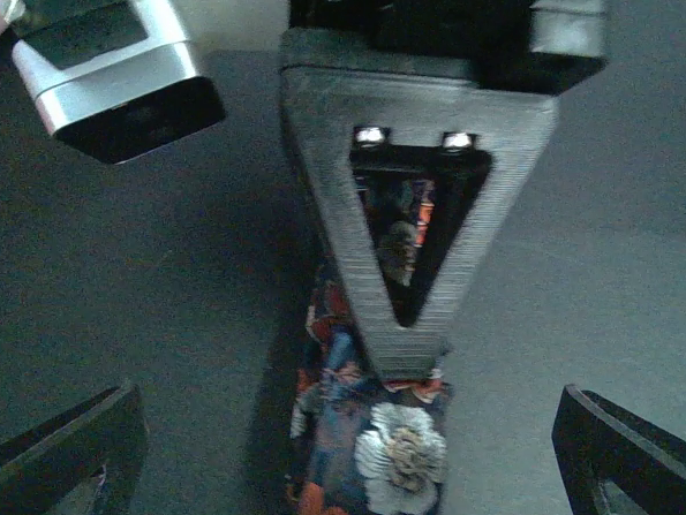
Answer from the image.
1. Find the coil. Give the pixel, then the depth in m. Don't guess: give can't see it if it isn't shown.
can't see it
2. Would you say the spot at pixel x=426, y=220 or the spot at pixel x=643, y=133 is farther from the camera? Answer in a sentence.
Of the two, the spot at pixel x=426, y=220 and the spot at pixel x=643, y=133, the farther is the spot at pixel x=643, y=133.
